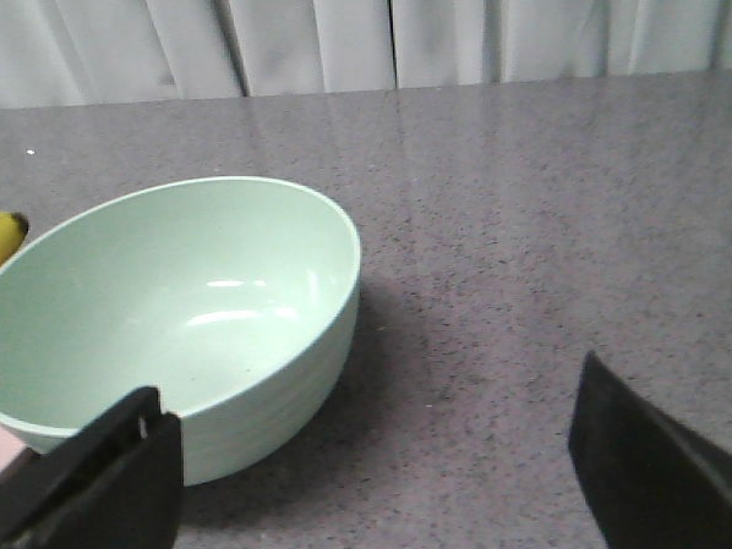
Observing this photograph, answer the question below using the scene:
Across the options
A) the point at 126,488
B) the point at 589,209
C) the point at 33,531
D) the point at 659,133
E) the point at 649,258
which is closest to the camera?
the point at 33,531

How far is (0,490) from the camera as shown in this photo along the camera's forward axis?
0.260ft

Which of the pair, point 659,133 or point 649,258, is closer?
point 649,258

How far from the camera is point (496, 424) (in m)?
0.331

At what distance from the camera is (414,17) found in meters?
0.688

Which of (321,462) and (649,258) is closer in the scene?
(321,462)

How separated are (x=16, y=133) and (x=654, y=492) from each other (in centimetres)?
85.4

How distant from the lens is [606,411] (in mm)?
101

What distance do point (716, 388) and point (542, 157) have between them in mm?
287

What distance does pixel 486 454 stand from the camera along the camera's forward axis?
31.7 centimetres

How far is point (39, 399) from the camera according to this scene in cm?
31.5

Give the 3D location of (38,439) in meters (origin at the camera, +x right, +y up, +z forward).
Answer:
(-0.129, -0.065, 0.240)

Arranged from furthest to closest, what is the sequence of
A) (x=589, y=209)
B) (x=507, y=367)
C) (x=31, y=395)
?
1. (x=589, y=209)
2. (x=507, y=367)
3. (x=31, y=395)

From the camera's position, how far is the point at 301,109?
2.366 feet

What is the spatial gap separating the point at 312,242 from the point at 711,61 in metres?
0.564

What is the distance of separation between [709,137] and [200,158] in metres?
0.499

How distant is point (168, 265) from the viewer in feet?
1.295

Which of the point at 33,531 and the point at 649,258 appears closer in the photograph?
the point at 33,531

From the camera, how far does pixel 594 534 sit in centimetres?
27.8

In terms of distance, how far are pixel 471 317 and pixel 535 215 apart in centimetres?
13.2

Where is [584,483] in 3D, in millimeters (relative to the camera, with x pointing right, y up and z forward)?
(40, -38, 112)

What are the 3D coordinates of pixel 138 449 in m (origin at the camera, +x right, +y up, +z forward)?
(-0.037, -0.029, 0.099)

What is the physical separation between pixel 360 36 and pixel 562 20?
22.7 cm
